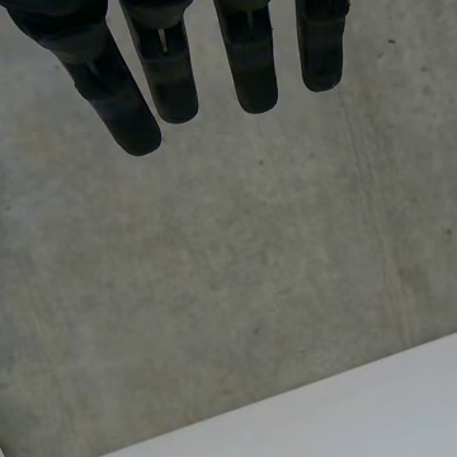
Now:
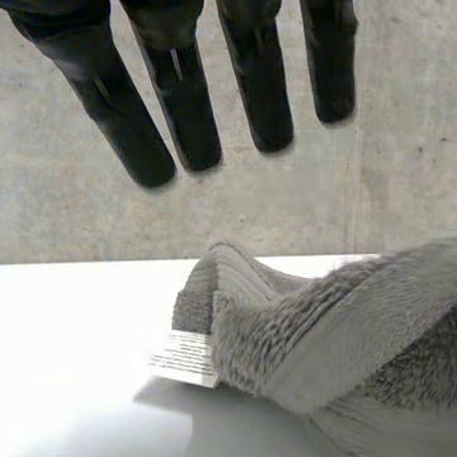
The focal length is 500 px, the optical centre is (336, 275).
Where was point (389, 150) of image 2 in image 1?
[419, 244]
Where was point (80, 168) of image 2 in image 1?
[155, 354]
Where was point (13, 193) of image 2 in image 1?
[109, 392]
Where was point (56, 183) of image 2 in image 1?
[140, 373]
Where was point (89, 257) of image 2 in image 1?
[183, 423]
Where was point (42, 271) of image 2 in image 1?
[150, 451]
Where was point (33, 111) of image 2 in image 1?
[106, 322]
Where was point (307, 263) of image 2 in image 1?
[371, 375]
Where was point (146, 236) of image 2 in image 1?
[225, 391]
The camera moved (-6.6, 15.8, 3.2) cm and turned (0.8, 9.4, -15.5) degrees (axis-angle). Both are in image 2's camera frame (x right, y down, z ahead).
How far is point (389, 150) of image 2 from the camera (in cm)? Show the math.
Same point in image 1: (419, 244)
Lens distortion: small
With the camera's turn undone = (419, 244) rotated by (-0.8, -9.4, 15.5) degrees = (341, 263)
Shift in y = 263 - 150 = 113 px
Pixels from centre = 263 - 275 = -12 px
Depth = (focal length · move down - pixels from centre · move ahead) / shift = (500 · 15.8 - (-12) · 3.2) / 113 = (7900 - (-38.4)) / 113 = 7938.4 / 113 = 70.3 cm
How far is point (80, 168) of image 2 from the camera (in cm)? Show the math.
Same point in image 1: (155, 354)
Lens distortion: small
With the camera's turn undone = (155, 354) rotated by (-0.8, -9.4, 15.5) degrees = (39, 301)
Shift in y = 301 - 168 = 133 px
Pixels from centre = 301 - 275 = 26 px
Depth = (focal length · move down - pixels from centre · move ahead) / shift = (500 · 15.8 - 26 · 3.2) / 133 = (7900 - 83.2) / 133 = 7816.8 / 133 = 58.8 cm
